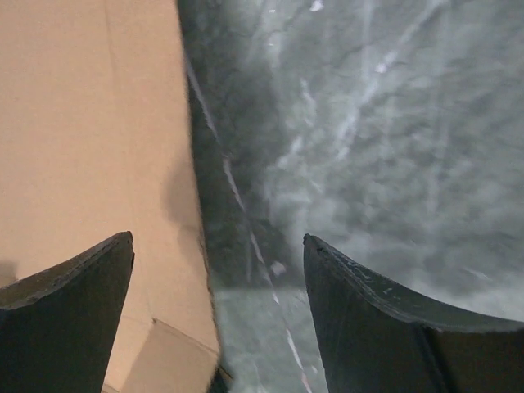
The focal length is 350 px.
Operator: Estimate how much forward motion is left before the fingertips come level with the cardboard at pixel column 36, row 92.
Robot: Around 13.5 centimeters
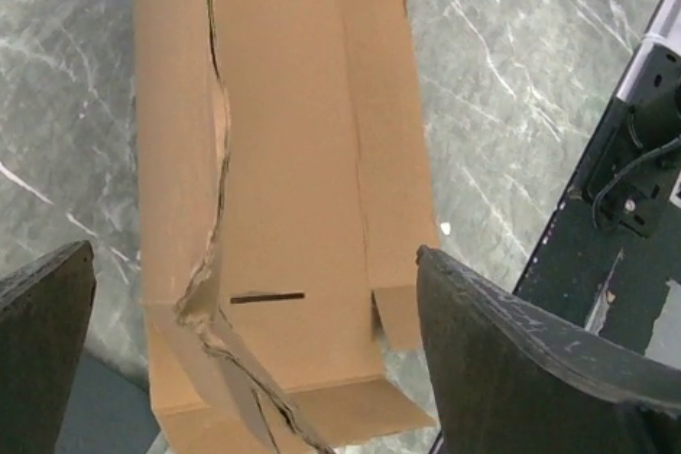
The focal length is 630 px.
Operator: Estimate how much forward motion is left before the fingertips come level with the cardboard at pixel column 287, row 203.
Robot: Around 20.1 centimeters
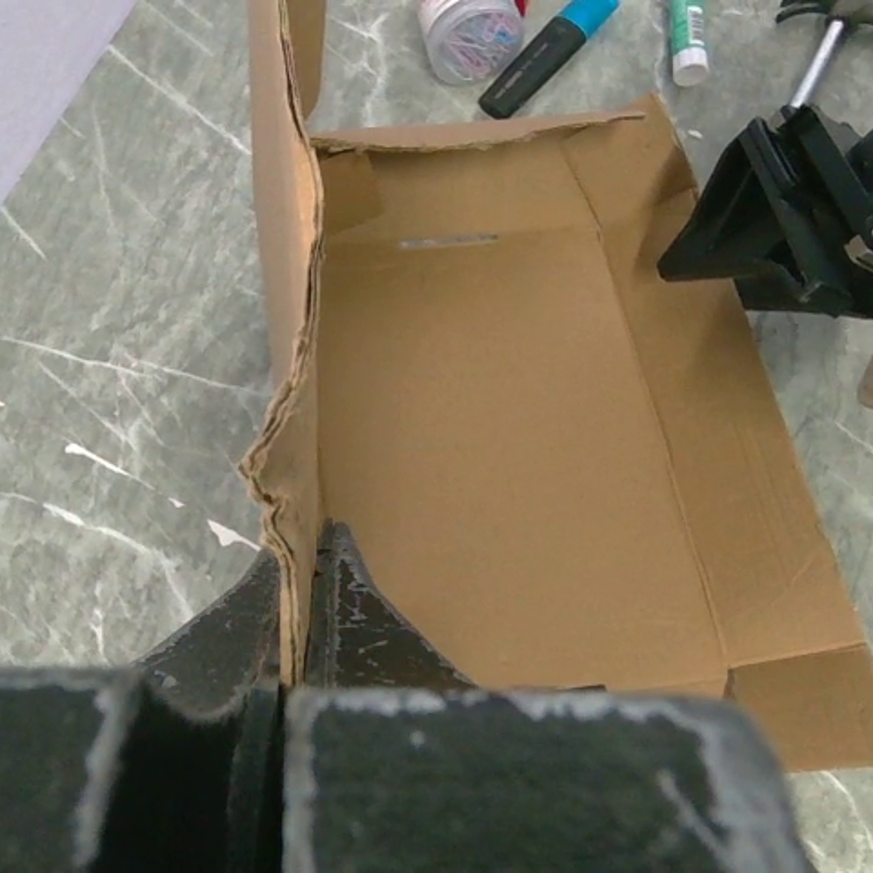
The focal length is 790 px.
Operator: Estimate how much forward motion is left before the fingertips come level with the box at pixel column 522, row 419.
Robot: Around 18.9 centimeters
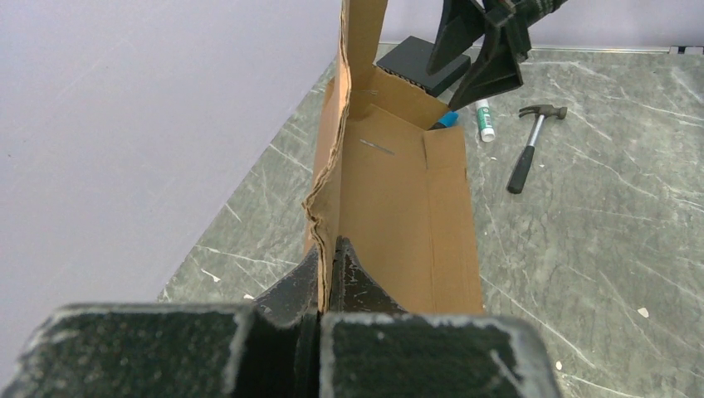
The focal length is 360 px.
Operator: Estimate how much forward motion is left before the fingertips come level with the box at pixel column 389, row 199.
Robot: Around 21.5 centimeters
